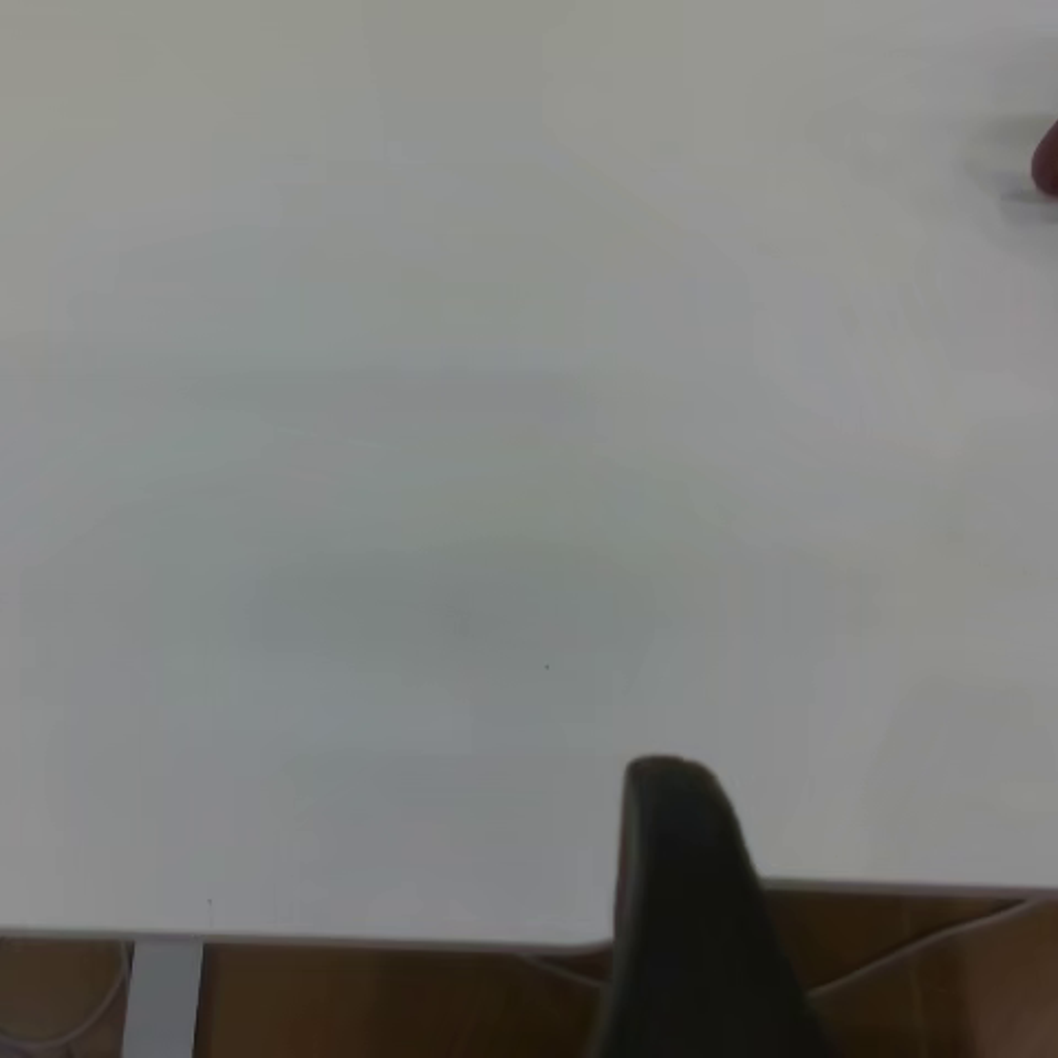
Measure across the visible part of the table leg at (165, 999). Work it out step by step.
Real span ≈ 6.7 cm
Endpoints: (128, 995), (198, 1003)
Apparent span = sqrt((198 - 128)^2 + (1003 - 995)^2) = 70 px
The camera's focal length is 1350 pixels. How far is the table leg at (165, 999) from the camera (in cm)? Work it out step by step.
Depth = focal length * real span / apparent span = 1350 * 6.7 / 70 = 129.2 cm
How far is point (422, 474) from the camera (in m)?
0.528
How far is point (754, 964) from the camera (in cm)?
9.0
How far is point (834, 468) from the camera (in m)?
0.528
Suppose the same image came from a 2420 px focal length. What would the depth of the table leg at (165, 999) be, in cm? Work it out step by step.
Depth = focal length * real span / apparent span = 2420 * 6.7 / 70 = 231.6 cm
